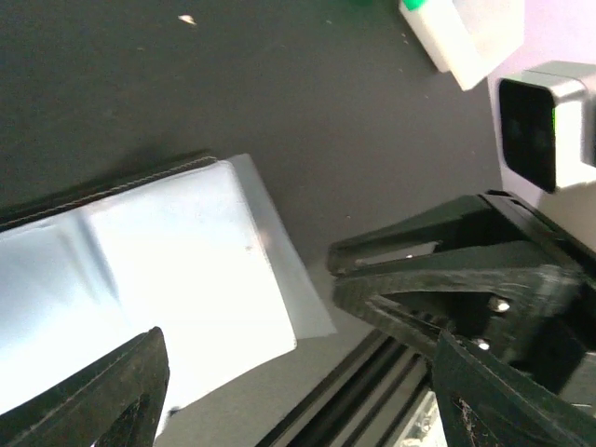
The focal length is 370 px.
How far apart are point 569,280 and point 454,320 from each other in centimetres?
4.9

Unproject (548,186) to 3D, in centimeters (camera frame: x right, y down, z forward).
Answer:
(9.6, -1.5, 13.9)

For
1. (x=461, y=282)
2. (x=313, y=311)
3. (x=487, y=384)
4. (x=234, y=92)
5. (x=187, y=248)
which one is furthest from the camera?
(x=313, y=311)

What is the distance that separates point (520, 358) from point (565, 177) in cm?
7.3

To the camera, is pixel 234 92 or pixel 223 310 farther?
pixel 234 92

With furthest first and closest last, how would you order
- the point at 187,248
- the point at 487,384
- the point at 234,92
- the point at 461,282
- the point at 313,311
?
the point at 313,311
the point at 234,92
the point at 187,248
the point at 461,282
the point at 487,384

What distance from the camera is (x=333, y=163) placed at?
0.259 metres

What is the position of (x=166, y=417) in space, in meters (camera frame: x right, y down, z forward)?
(-0.059, 0.085, 0.160)

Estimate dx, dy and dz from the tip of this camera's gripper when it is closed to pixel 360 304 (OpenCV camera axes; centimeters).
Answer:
(2.5, 0.0, 5.9)

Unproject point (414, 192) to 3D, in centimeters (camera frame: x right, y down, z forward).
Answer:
(11.0, -3.3, 34.8)

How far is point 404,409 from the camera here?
31.3 cm

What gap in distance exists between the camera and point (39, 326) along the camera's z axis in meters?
0.119

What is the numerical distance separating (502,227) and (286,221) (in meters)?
0.116

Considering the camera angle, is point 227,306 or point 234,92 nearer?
point 227,306

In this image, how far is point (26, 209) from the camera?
0.129 meters

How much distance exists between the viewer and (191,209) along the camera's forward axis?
15.9 centimetres

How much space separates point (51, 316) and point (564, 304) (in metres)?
0.182

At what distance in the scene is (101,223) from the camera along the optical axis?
0.462 feet

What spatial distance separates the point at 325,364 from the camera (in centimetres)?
24.3

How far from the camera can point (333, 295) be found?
0.511 ft

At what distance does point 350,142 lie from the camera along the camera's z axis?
274 millimetres

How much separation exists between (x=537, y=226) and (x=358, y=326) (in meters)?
0.150

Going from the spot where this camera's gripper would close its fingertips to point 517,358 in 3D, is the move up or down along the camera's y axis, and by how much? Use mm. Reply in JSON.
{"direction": "down", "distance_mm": 20}

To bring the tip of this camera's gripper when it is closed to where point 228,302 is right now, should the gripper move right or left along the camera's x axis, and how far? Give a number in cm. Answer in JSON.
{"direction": "left", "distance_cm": 3.2}

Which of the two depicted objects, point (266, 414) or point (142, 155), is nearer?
point (142, 155)

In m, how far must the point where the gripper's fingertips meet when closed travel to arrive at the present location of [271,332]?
0.080

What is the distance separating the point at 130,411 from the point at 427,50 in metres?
0.404
